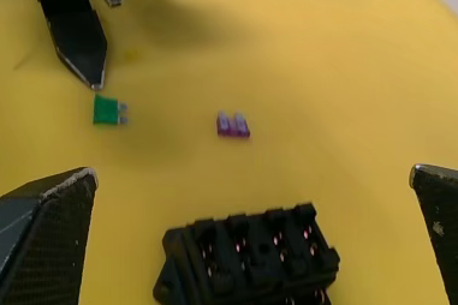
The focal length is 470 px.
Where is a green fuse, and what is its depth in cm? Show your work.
Location: (108, 111)
Edges: (94, 109), (126, 109)
Size in pixels = 126 − 94 = 32 px
Actual size ≈ 1.7 cm
Distance from the camera = focal length × actual size ÷ size in pixels = 470 × 1.7 ÷ 32 = 25.0 cm
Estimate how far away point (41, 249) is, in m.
0.072
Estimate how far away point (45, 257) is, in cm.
7.4
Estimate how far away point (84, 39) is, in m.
0.268
